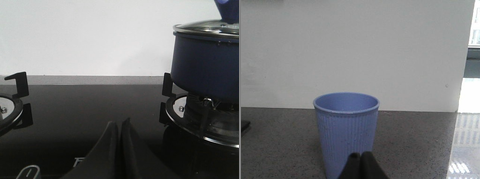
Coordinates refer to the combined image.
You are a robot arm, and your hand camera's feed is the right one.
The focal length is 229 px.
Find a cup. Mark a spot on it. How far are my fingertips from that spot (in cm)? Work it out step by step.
Where the fingertips would meet: at (363, 169), depth: about 11.7 cm
Cup: at (346, 133), depth: about 24.6 cm
Ahead = object depth - fingertip depth = 24.6 - 11.7 = 12.9 cm
Right of the fingertips: about -1.7 cm
Down from the fingertips: about -0.4 cm
Total distance = sqrt(ahead^2 + right^2 + down^2) = sqrt(12.9^2 + (-1.7)^2 + (-0.4)^2) = 13.0 cm
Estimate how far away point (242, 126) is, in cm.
44.9
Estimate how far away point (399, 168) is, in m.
0.340
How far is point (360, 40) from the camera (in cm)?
52.0
